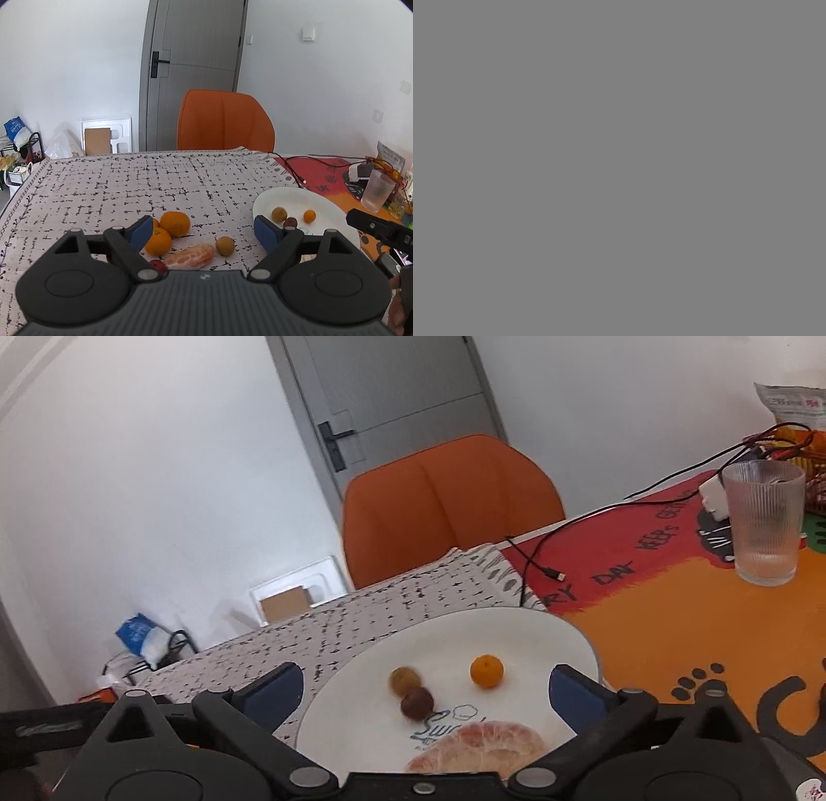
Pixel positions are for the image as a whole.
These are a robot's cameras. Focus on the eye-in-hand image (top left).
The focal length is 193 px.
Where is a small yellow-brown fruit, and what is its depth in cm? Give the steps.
Location: (225, 246)
Opposite edges: (215, 246), (235, 246)
Apparent size = 235 - 215 = 20 px
Actual size: about 2.7 cm
Distance = focal length * actual size / apparent size = 193 * 2.7 / 20 = 26.1 cm
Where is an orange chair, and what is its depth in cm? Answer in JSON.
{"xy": [224, 122], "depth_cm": 83.4}
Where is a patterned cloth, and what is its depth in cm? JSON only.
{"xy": [129, 186], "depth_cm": 35.5}
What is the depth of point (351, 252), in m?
0.07
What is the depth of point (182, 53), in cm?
139.8
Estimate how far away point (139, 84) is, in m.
1.43
